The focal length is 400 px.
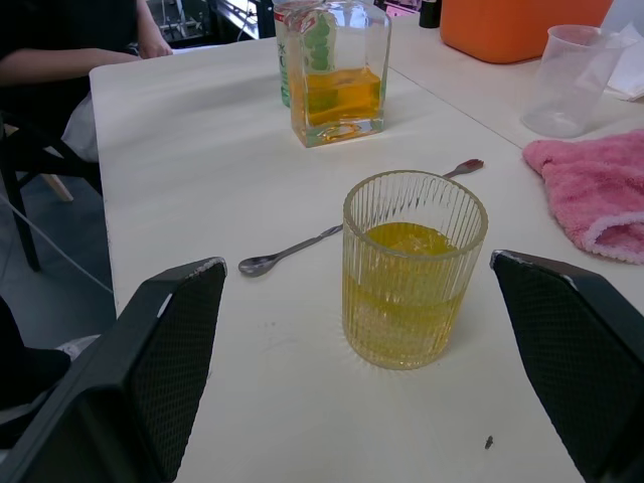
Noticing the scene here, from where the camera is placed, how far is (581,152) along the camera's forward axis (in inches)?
13.29

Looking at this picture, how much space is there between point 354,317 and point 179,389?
0.514 ft

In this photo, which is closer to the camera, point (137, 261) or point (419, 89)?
point (137, 261)

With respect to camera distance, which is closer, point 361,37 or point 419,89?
point 361,37

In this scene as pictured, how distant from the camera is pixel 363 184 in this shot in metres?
0.206

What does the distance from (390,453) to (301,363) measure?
68 mm

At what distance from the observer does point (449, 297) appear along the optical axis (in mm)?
190

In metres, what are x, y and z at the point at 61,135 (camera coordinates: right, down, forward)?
(-0.673, -0.267, 1.020)

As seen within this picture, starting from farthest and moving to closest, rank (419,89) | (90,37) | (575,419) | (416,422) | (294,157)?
(90,37), (419,89), (294,157), (416,422), (575,419)

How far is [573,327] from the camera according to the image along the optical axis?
72mm

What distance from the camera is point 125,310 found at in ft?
0.220

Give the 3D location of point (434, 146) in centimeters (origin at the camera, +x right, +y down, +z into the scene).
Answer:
(11.7, -9.5, 40.9)

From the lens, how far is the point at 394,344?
215mm

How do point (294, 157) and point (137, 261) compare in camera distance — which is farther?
point (294, 157)

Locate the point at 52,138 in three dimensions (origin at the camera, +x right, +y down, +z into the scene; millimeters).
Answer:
(-680, -253, 996)

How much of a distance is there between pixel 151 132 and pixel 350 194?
0.322 meters

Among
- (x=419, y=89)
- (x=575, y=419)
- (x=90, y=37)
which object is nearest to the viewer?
(x=575, y=419)

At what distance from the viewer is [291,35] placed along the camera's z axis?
1.184 feet

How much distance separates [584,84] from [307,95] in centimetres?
27.3

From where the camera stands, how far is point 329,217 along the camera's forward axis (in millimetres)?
327

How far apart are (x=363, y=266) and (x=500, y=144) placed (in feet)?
0.976

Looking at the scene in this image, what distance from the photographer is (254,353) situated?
237 millimetres

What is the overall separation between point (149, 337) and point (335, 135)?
1.228ft
